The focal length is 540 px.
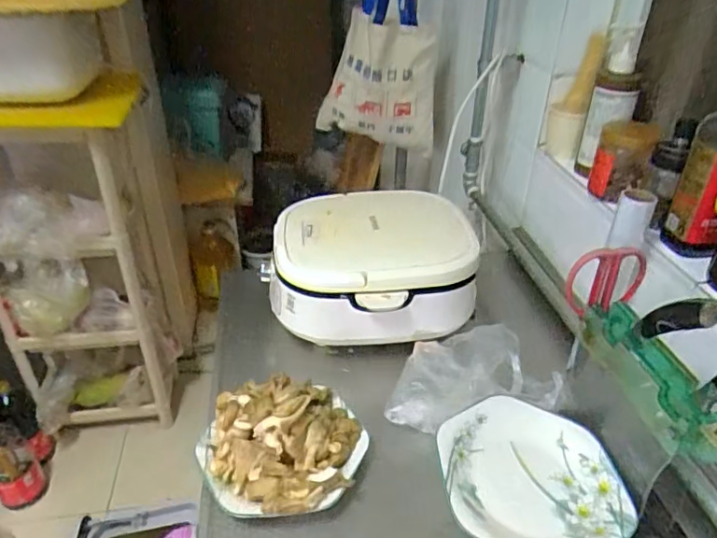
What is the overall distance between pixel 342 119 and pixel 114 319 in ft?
2.62

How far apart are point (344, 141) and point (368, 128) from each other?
2.781 ft

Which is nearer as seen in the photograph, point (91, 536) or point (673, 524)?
point (673, 524)

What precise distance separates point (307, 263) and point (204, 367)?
1242mm

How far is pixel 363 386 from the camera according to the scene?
81.9 cm

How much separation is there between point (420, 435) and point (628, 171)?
0.47m

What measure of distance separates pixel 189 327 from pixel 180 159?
57.8 cm

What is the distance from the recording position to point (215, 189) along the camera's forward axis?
1946 mm

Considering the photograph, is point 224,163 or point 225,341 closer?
point 225,341

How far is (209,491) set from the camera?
2.088ft

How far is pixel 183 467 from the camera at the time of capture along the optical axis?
213.0 cm

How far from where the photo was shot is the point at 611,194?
2.591 feet

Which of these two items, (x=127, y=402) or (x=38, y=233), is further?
(x=127, y=402)

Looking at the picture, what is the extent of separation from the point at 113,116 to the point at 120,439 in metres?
1.41

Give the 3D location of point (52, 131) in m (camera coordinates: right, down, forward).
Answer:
(-0.631, -0.285, 1.139)

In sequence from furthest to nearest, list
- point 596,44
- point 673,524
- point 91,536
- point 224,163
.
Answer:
point 224,163 > point 596,44 > point 91,536 > point 673,524

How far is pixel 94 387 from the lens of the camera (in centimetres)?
159.8

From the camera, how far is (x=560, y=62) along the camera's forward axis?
4.326 feet

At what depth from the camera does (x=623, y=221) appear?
0.70 m

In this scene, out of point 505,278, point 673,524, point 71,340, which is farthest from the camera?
point 71,340

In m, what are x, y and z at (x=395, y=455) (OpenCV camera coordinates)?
(0.049, 0.246, 0.718)

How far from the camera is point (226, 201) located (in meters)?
1.95

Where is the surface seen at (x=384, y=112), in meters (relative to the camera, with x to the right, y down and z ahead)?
(0.061, -0.373, 1.296)
